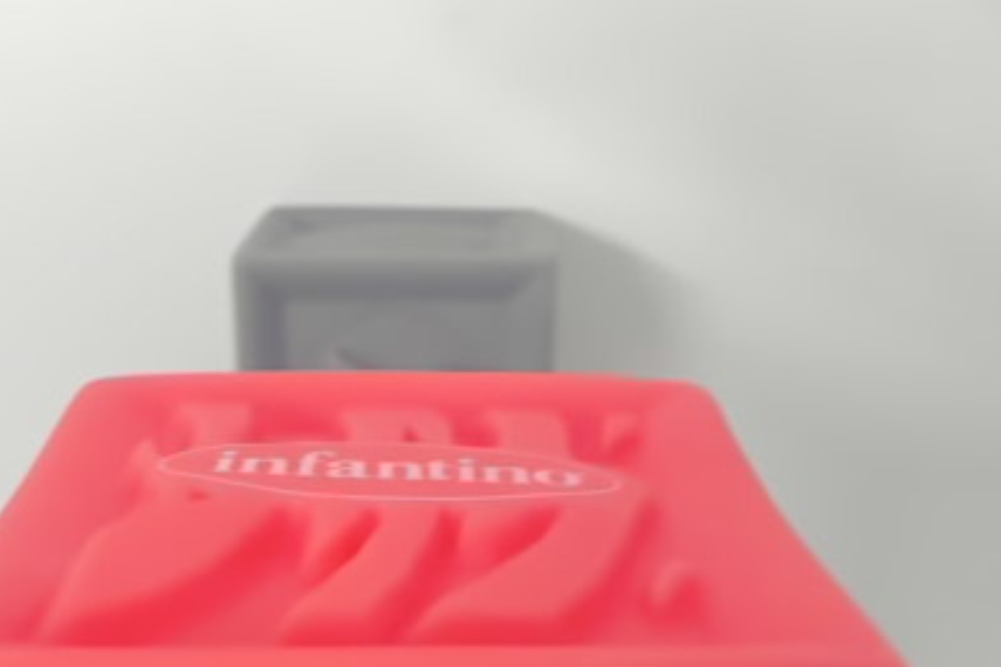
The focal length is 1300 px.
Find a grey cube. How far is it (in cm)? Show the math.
Pixel: (342, 286)
Edges: (237, 288), (555, 288)
Size in pixels = 555 - 237 = 318 px
Actual size: about 5.3 cm
Distance = focal length * actual size / size in pixels = 1300 * 5.3 / 318 = 21.7 cm
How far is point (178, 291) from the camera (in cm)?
26.6
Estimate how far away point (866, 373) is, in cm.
27.0
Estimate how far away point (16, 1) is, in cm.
25.0
